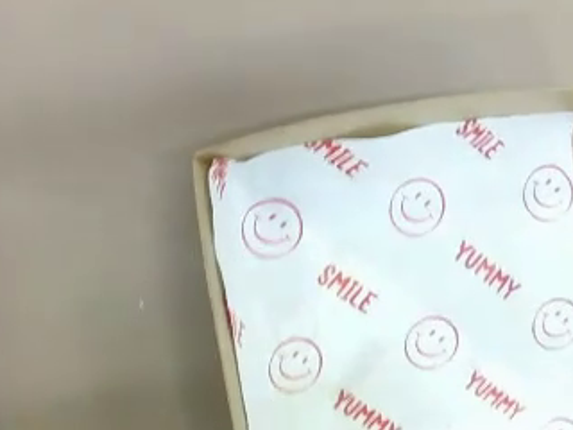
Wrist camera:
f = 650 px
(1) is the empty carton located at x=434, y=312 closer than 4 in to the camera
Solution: No
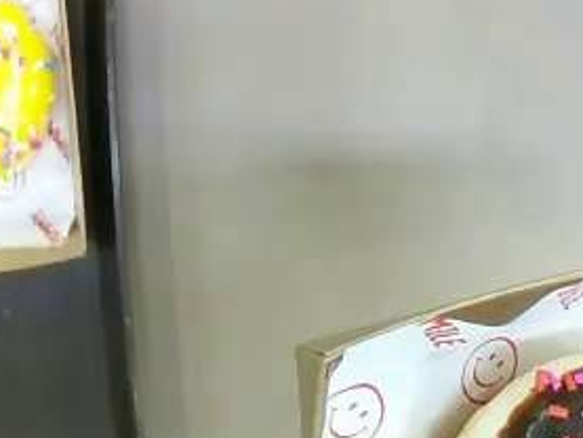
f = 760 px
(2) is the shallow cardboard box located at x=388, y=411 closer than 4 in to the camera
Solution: No
